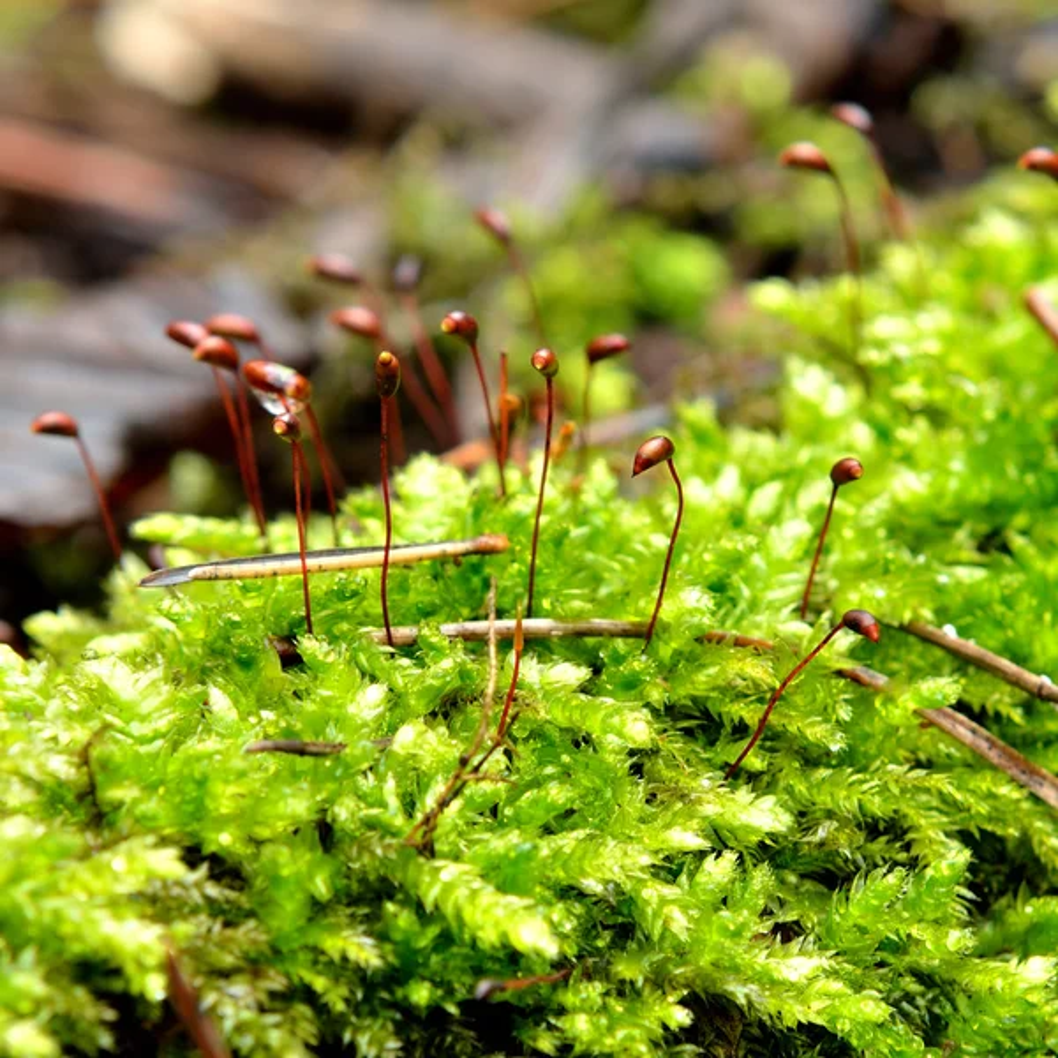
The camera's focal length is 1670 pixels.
The straight-line distance between the slender brown stem near column 468, row 757 and the fallen twig near column 295, row 748 is 1.1 centimetres.
The picture puts the reddish seta stalk near column 387, row 402 at a depth of 11.9 centimetres.
Pixel column 466, row 609 sits 12.3 centimetres from the camera.
The fallen twig near column 295, row 748 sits 10.5 centimetres from the camera.
The estimated depth of the slender brown stem near column 468, row 757 from the camera is 10.6 centimetres.
The distance between the lens and pixel column 907, row 847 is 11.6 centimetres.
In this image, the depth of pixel column 808, row 551 is roughly 12.9 centimetres.
